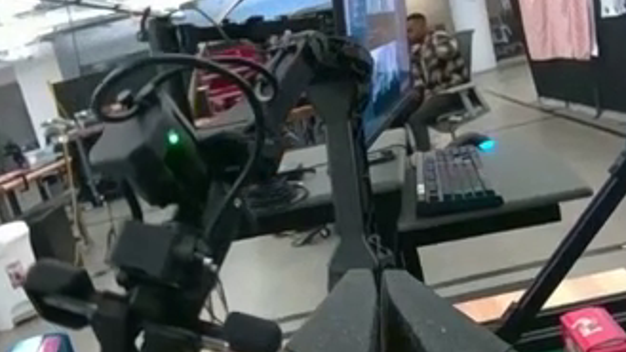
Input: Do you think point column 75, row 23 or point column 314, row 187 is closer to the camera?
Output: point column 314, row 187
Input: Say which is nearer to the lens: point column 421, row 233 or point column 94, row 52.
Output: point column 421, row 233
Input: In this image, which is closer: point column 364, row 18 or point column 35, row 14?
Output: point column 364, row 18
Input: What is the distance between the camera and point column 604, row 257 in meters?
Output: 2.86
